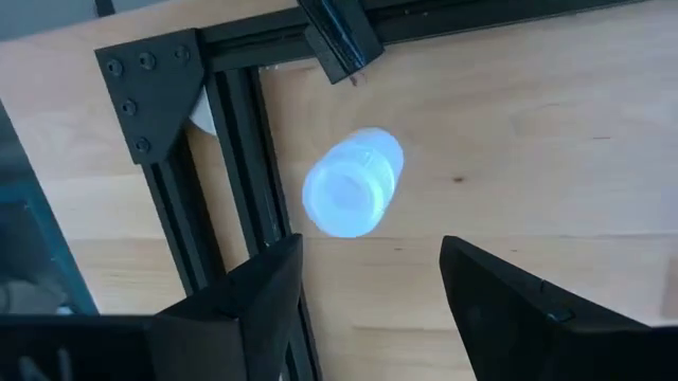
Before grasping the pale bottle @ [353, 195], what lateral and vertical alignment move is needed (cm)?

left: 1 / up: 1

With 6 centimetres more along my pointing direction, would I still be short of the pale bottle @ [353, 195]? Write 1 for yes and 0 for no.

0

